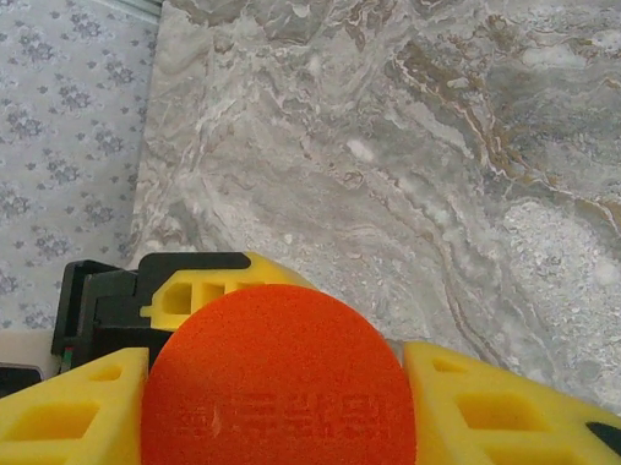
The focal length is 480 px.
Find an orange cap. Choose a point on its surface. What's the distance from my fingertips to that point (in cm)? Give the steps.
Where the fingertips would meet: at (274, 372), depth ≈ 9.3 cm
Orange cap: at (276, 387), depth ≈ 8.2 cm
Forward = object depth − fingertip depth = 8.2 − 9.3 = -1.1 cm
Right of the fingertips ≈ 0.0 cm
Down from the fingertips ≈ -0.2 cm
Total distance = √(forward² + right² + down²) = √((-1.1)² + 0.0² + (-0.2)²) = 1.1 cm
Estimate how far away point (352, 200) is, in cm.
41.2
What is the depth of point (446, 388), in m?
0.072
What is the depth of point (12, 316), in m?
0.697
